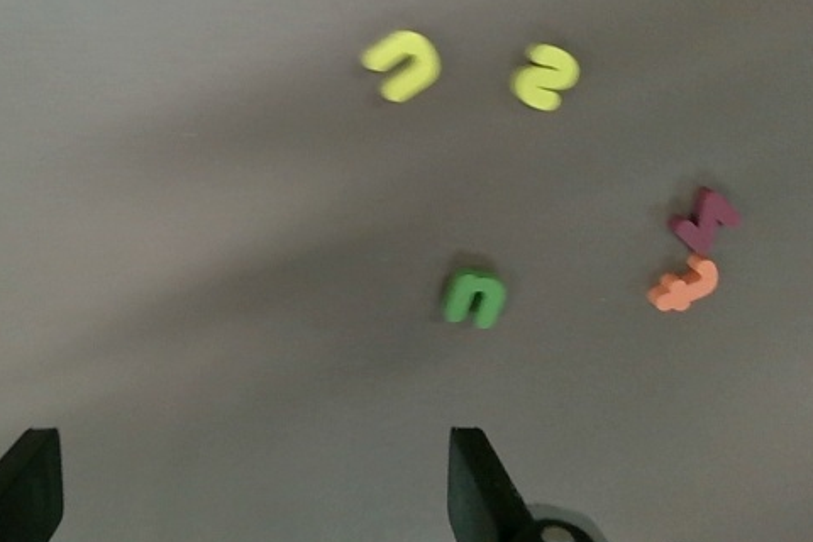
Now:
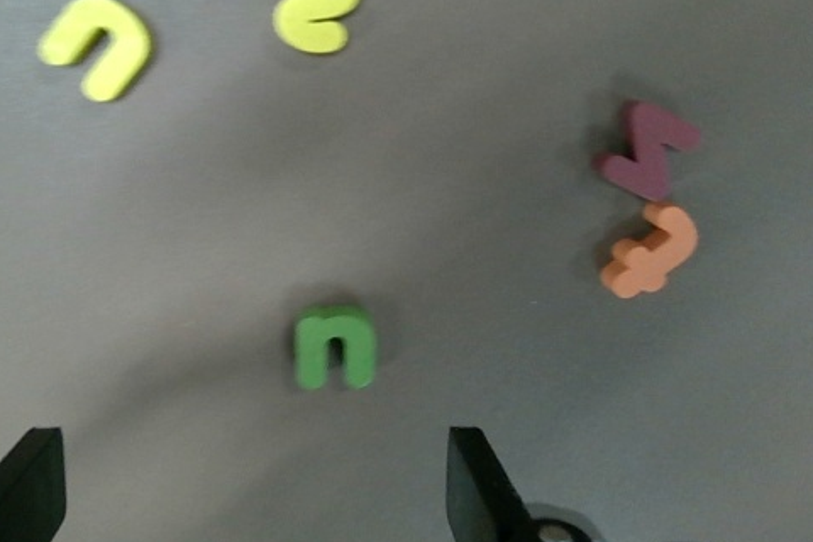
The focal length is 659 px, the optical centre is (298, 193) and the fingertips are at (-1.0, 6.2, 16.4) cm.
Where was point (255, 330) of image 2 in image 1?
[426, 274]
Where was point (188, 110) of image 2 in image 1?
[441, 121]
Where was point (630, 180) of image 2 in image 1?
[690, 237]
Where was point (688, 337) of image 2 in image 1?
[688, 345]
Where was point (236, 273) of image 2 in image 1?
[428, 233]
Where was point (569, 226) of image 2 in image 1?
[640, 256]
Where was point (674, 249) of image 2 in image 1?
[701, 287]
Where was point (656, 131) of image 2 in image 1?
[715, 210]
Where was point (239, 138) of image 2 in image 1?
[465, 147]
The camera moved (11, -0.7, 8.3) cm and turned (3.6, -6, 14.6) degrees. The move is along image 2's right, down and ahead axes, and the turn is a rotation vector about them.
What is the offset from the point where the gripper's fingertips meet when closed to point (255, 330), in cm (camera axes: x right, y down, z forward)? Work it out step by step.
Same point in image 1: (426, 274)
Lens distortion: small
Without the rotation = (426, 274) rotated by (-3.6, 6, -14.6) degrees = (523, 274)
Shift in x = 523 - 255 = 268 px
Pixels from centre = 523 - 298 = 225 px
Depth = (focal length × move right - pixels from centre × move ahead) / shift = (659 × 11 - 225 × 8.3) / 268 = (7249 - 1867.5) / 268 = 5381.5 / 268 = 20.1 cm
Right of the camera = (x - centre x) × depth / focal length = (255 - 298) × 20.1 / 659 = -1.3 cm
Down from the camera = (y - centre y) × depth / focal length = (330 - 193) × 20.1 / 659 = 4.2 cm
From the fingertips = (right, down, depth) - fingertips = (-1.3, 4.2, 20.1) - (-1.0, 6.2, 16.4) = (-0.3, -2.0, 3.7) cm
Between the fingers? no
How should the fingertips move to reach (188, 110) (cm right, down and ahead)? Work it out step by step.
Same point in image 1: (441, 121)
Lens distortion: small
Without the rotation = (441, 121) rotated by (-3.6, 6, -14.6) degrees = (495, 118)
Shift in x = 495 - 188 = 307 px
Pixels from centre = 495 - 298 = 197 px
Depth = (focal length × move right - pixels from centre × move ahead) / shift = (659 × 11 - 197 × 8.3) / 307 = (7249 - 1635.1) / 307 = 5613.9 / 307 = 18.3 cm
Right of the camera = (x - centre x) × depth / focal length = (188 - 298) × 18.3 / 659 = -3.1 cm
Down from the camera = (y - centre y) × depth / focal length = (110 - 193) × 18.3 / 659 = -2.3 cm
From the fingertips = (right, down, depth) - fingertips = (-3.1, -2.3, 18.3) - (-1.0, 6.2, 16.4) = (-2.1, -8.5, 1.9) cm
Between the fingers? no
